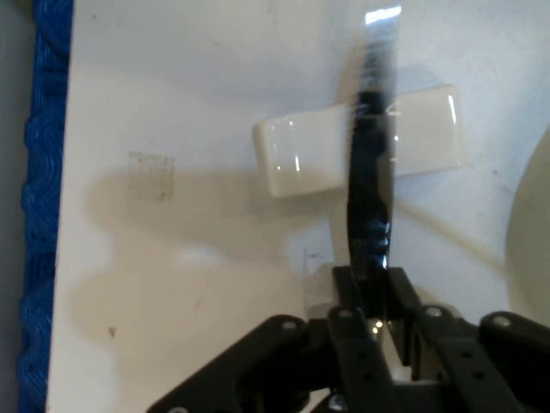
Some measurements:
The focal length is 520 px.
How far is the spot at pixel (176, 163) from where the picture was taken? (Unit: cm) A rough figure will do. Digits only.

22

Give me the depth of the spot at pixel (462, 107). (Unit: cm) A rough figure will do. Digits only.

21

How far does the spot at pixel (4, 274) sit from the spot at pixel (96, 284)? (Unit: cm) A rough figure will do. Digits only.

27

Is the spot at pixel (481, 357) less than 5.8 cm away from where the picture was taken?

No.

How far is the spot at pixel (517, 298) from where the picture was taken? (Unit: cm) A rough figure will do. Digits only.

21

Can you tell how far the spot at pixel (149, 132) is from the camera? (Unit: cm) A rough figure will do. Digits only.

22

